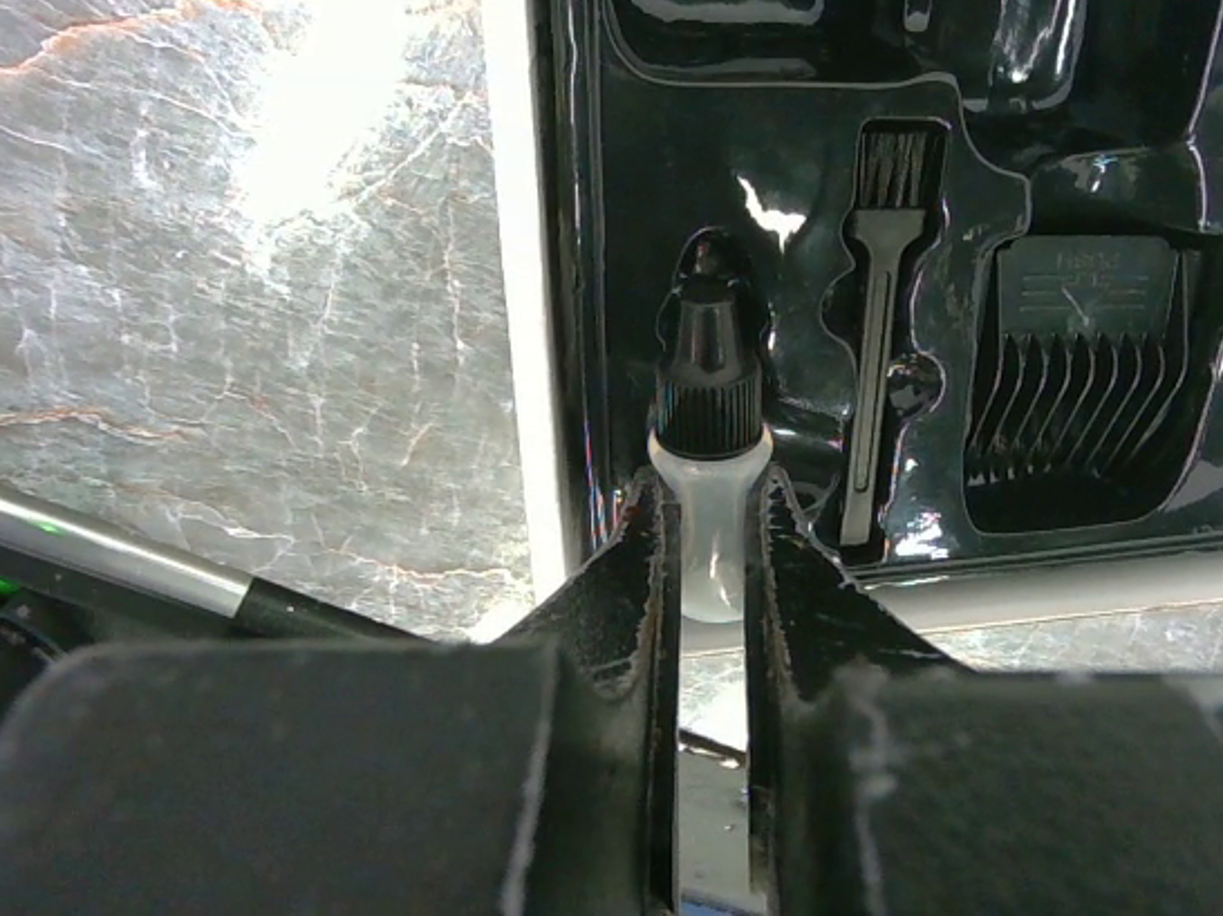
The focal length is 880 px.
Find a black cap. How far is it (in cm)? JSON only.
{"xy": [708, 379], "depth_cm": 12.5}
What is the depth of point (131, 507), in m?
0.200
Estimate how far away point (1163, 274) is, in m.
0.167
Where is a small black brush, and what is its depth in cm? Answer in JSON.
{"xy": [892, 155], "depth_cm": 14.2}
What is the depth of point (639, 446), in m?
0.155
